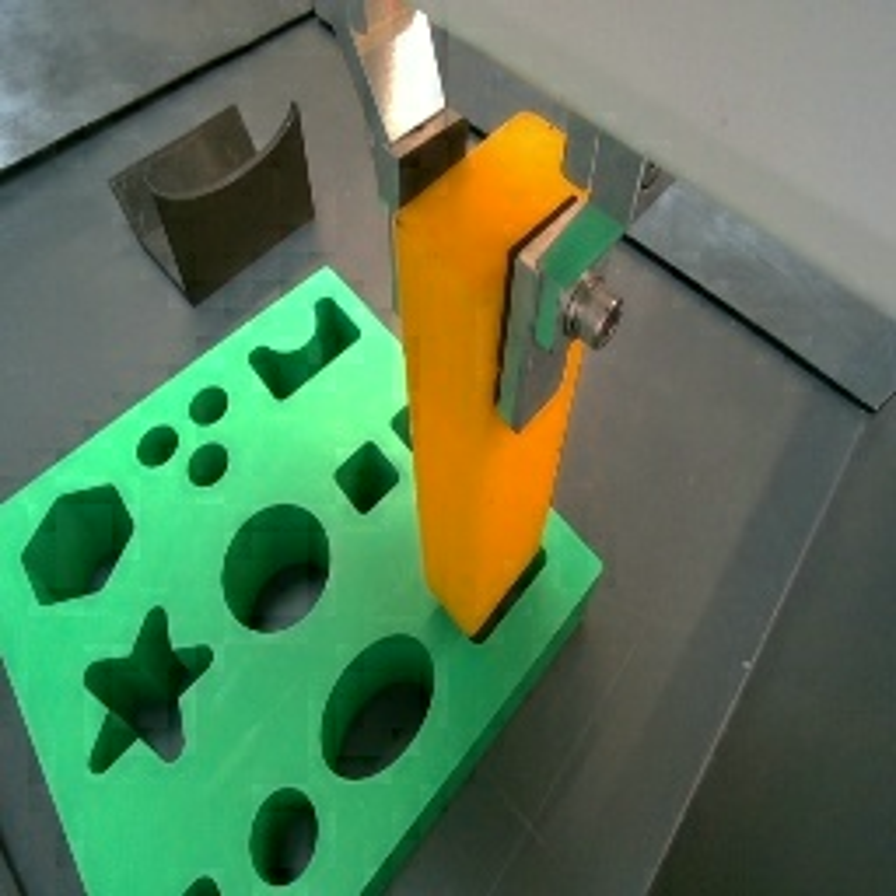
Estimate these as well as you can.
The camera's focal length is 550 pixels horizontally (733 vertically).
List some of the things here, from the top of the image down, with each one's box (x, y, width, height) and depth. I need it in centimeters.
dark gray curved block: [112, 105, 203, 199]; 38.8 cm
green shape sorting board: [0, 270, 598, 626]; 24.6 cm

